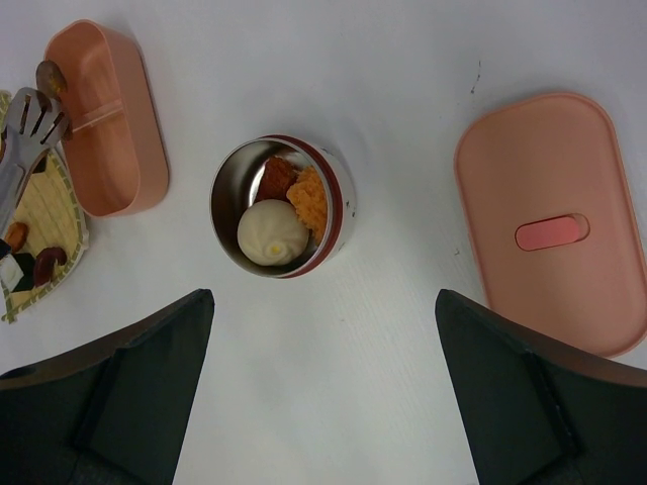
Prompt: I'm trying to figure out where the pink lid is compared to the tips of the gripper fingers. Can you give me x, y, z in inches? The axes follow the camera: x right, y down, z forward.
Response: [6.4, -1.4, 4.9]

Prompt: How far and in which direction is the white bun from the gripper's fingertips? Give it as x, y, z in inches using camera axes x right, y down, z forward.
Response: [-1.7, -1.2, 6.3]

